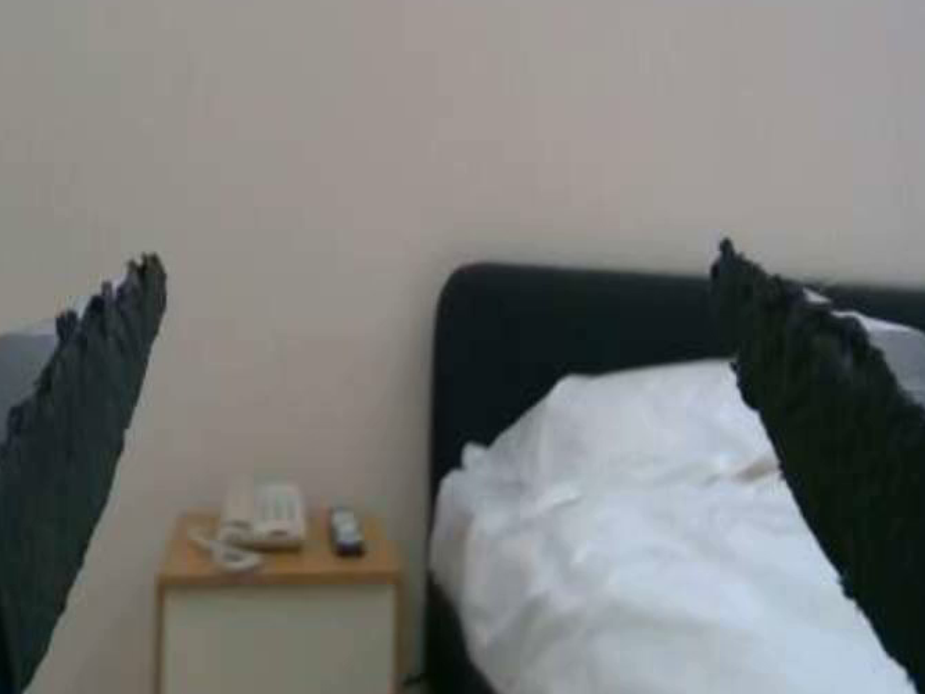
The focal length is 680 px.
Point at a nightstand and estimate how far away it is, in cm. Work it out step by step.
Position in the image: (287, 640)
Edges: (157, 617), (401, 614)
Size in the image = √((401 − 157)² + (617 − 614)²) = 244 px
Real size ≈ 38.8 cm
Distance from the camera = focal length × real size / size in the image = 680 × 38.8 / 244 = 108.1 cm
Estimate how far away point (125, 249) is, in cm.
137.5
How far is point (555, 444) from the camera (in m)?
1.173
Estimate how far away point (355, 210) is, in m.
1.474
